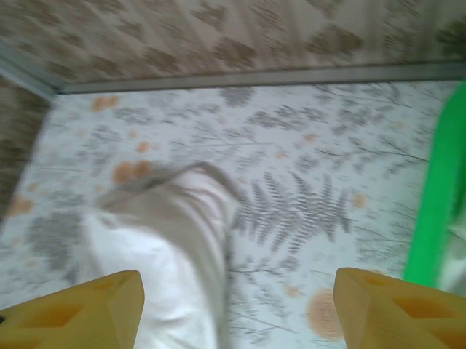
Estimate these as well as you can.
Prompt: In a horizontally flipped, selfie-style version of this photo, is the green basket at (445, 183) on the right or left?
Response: Left.

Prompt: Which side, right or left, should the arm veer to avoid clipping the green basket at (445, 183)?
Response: Left.

